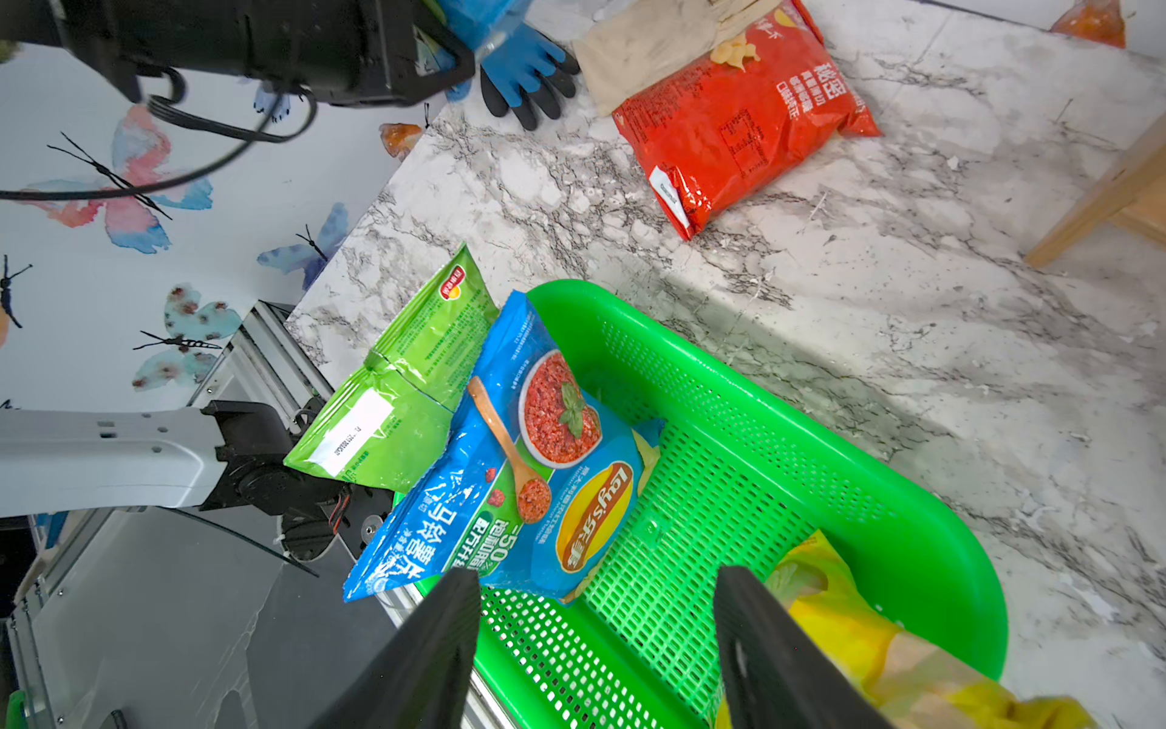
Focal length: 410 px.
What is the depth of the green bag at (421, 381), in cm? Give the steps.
Real size ≈ 14.5 cm
Edges: (342, 480), (490, 297)
Apparent size = √((490 - 342)² + (480 - 297)²) = 235 px
Distance = focal length × real size / apparent size = 410 × 14.5 / 235 = 25.3 cm
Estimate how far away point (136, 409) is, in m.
0.556
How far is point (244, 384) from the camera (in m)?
0.572
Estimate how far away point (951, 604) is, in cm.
23.4
